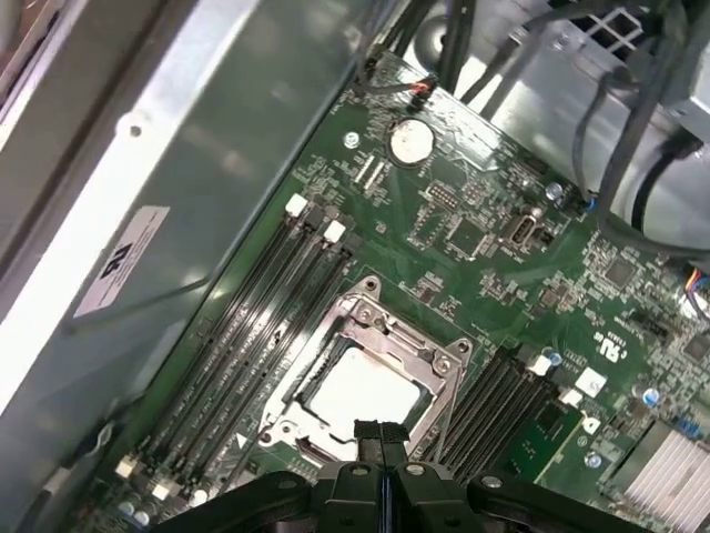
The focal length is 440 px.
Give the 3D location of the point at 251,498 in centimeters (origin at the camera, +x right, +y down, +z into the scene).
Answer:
(-2.4, 5.1, 9.9)

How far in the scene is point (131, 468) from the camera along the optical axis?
0.680ft

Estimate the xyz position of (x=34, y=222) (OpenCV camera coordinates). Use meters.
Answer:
(-0.048, -0.007, 0.065)

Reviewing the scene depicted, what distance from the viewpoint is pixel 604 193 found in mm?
180

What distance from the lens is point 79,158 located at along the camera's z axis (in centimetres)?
6.4

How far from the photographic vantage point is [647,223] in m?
0.233

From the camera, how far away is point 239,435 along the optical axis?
0.226m

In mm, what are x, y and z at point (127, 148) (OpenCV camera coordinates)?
(-33, -18, 64)

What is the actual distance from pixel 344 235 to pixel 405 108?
0.069 metres

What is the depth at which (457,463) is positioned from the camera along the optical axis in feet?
0.745

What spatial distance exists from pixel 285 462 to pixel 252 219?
127 mm

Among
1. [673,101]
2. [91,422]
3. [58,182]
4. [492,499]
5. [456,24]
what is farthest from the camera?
[456,24]

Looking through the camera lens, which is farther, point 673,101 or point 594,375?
point 594,375

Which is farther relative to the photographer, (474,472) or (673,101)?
(474,472)

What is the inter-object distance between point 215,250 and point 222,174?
60 millimetres

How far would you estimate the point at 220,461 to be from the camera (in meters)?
0.227

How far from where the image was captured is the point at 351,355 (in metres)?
0.215

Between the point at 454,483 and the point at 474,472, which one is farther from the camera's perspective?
the point at 474,472

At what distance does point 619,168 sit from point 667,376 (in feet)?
0.429

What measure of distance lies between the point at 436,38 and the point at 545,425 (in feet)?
0.657

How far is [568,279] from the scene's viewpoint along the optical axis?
22.2cm

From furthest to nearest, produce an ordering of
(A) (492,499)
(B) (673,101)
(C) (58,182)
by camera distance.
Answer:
1. (B) (673,101)
2. (A) (492,499)
3. (C) (58,182)

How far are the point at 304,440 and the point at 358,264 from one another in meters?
0.094
